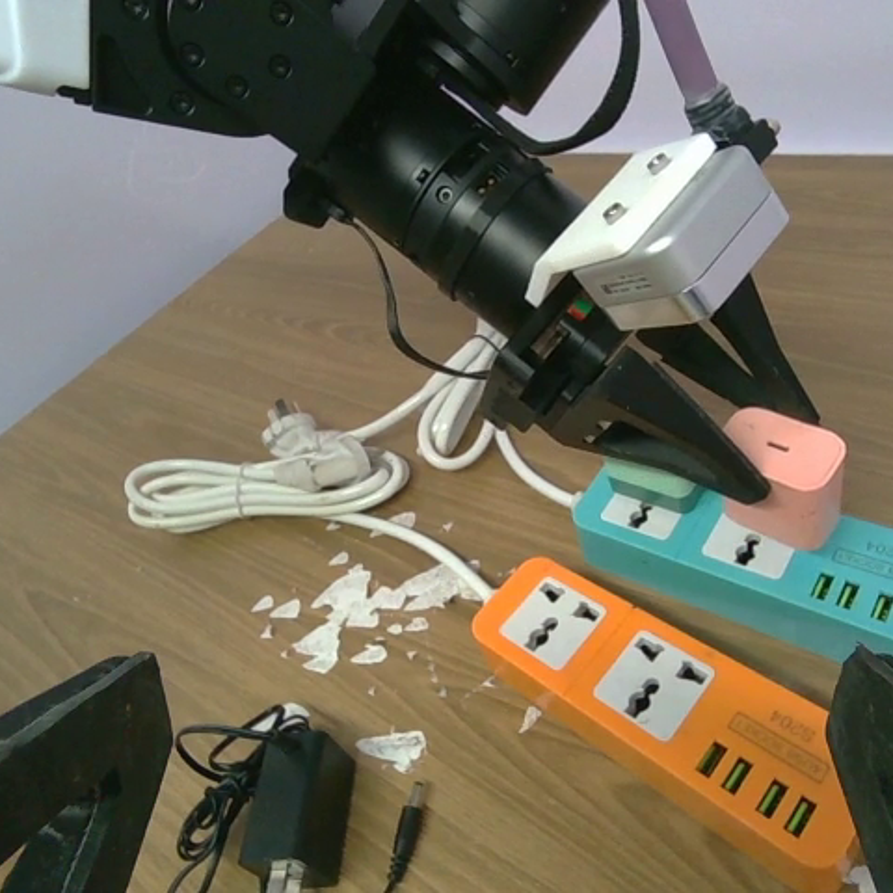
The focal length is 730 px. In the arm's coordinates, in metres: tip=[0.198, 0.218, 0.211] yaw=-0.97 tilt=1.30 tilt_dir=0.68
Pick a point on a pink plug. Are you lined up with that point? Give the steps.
Pink plug: at (795, 454)
Spot straight below the gripper: below the image
Gap right in the image ≈ 0.077 m
Gap up in the image ≈ 0.137 m
Image right, in the arm's axes = (cos(yaw), sin(yaw)) = (cos(-0.97), sin(-0.97)) = (0.565, -0.825)
Image up, in the arm's axes = (-sin(yaw), cos(yaw)) = (0.825, 0.565)
Move = gap right * image right + gap up * image up = 0.077 * (0.565, -0.825) + 0.137 * (0.825, 0.565) = (0.157, 0.014) m
Goal = tip + move = (0.198, 0.218) + (0.157, 0.014) = (0.355, 0.232) m
Distance to move = sqrt(0.157^2 + 0.014^2) = 0.158 m
Lined up (within 0.02 m)? 0.158 >= 0.02, so no
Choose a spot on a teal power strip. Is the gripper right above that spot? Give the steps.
Teal power strip: at (880, 586)
Spot straight below the gripper: below the image
Gap right in the image ≈ 0.102 m
Gap up in the image ≈ 0.118 m
Image right, in the arm's axes = (cos(yaw), sin(yaw)) = (cos(-0.97), sin(-0.97)) = (0.565, -0.825)
Image up, in the arm's axes = (-sin(yaw), cos(yaw)) = (0.825, 0.565)
Move = gap right * image right + gap up * image up = 0.102 * (0.565, -0.825) + 0.118 * (0.825, 0.565) = (0.155, -0.017) m
Goal = tip + move = (0.198, 0.218) + (0.155, -0.017) = (0.353, 0.201) m
Distance to move = sqrt(0.155^2 + (-0.017)^2) = 0.156 m
Lined up (within 0.02 m)? 0.156 >= 0.02, so no
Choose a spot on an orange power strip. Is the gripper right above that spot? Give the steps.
Orange power strip: at (707, 730)
Spot straight below the gripper: below the image
Gap right in the image ≈ 0.028 m
Gap up in the image ≈ 0.072 m
Image right, in the arm's axes = (cos(yaw), sin(yaw)) = (cos(-0.97), sin(-0.97)) = (0.565, -0.825)
Image up, in the arm's axes = (-sin(yaw), cos(yaw)) = (0.825, 0.565)
Move = gap right * image right + gap up * image up = 0.028 * (0.565, -0.825) + 0.072 * (0.825, 0.565) = (0.075, 0.018) m
Goal = tip + move = (0.198, 0.218) + (0.075, 0.018) = (0.273, 0.236) m
Distance to move = sqrt(0.075^2 + 0.018^2) = 0.077 m
Lined up (within 0.02 m)? 0.077 >= 0.02, so no
